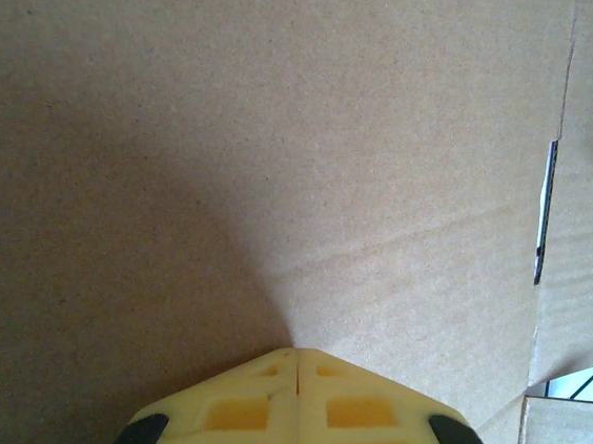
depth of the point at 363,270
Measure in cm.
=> 10.8 centimeters
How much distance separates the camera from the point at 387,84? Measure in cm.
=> 10.1 centimeters
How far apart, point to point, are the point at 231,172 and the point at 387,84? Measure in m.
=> 0.047 meters
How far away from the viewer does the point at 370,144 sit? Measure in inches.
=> 4.0 inches
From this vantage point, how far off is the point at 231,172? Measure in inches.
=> 3.2 inches
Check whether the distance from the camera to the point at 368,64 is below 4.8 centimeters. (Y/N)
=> N
